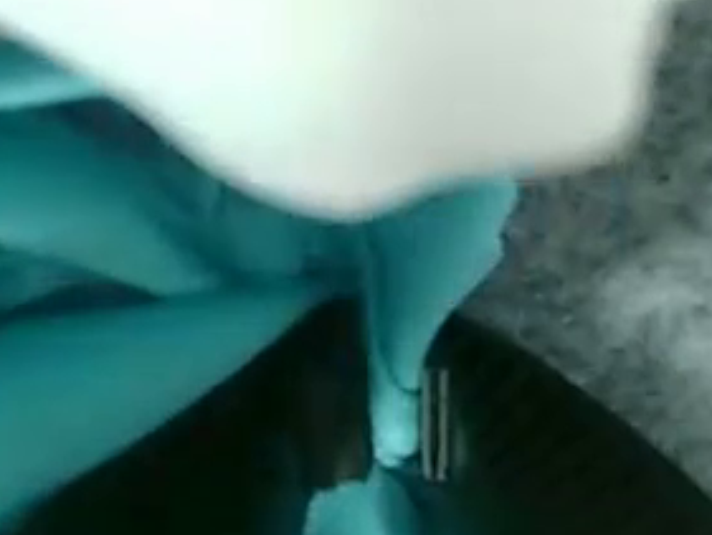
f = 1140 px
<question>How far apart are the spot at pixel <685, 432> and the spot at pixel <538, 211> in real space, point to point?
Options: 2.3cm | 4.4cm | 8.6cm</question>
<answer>4.4cm</answer>
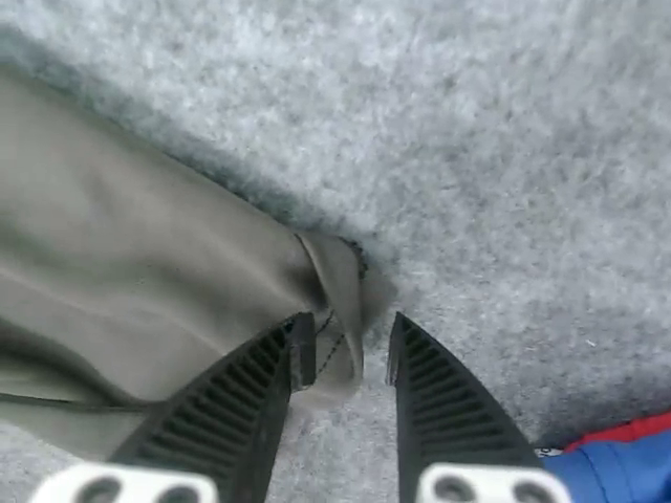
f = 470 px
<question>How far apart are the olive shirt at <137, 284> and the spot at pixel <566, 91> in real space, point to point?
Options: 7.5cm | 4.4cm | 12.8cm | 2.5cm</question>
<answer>12.8cm</answer>
